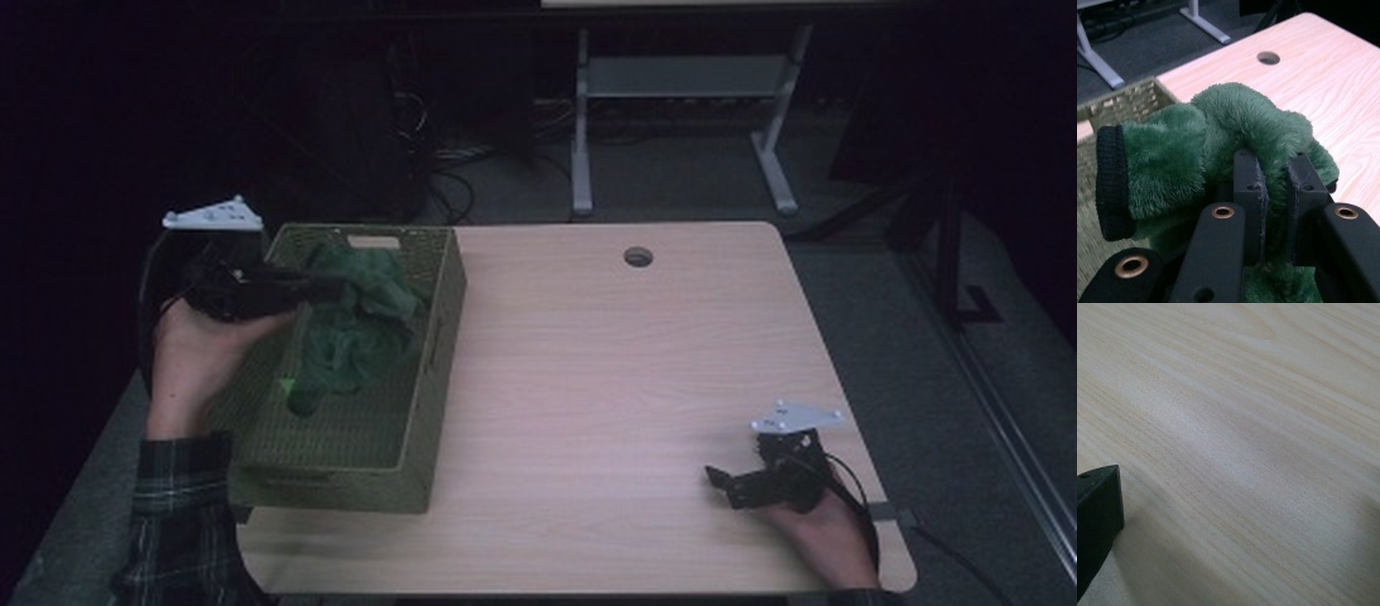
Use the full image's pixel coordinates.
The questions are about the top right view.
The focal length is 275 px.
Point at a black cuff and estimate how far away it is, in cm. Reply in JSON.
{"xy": [1110, 183], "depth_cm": 9.9}
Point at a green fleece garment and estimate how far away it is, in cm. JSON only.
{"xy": [1229, 138], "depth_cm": 11.6}
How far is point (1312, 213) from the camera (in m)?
0.080
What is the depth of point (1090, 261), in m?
0.307
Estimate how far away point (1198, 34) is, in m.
1.823
